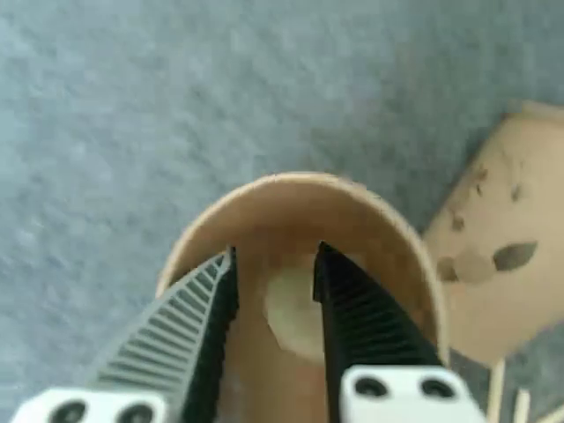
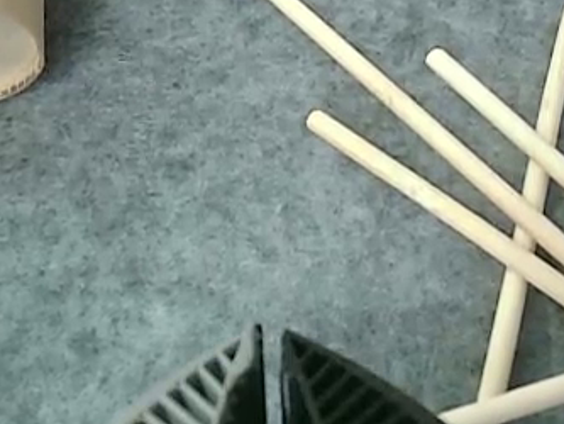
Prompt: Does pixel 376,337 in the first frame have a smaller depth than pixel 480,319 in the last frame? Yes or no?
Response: Yes

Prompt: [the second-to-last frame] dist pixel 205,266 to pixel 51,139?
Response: About 9.7 centimetres

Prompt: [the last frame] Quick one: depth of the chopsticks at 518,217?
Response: About 18.5 centimetres

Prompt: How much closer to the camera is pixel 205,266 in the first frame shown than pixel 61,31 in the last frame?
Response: 11.3 centimetres

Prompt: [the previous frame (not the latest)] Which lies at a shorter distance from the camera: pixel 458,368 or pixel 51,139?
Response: Pixel 51,139

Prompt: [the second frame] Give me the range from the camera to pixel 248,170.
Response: About 20.6 centimetres

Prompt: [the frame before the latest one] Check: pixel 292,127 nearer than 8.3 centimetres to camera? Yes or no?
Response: No

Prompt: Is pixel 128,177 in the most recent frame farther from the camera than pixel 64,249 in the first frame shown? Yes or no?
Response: Yes

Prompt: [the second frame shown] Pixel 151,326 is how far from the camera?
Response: About 19.3 centimetres

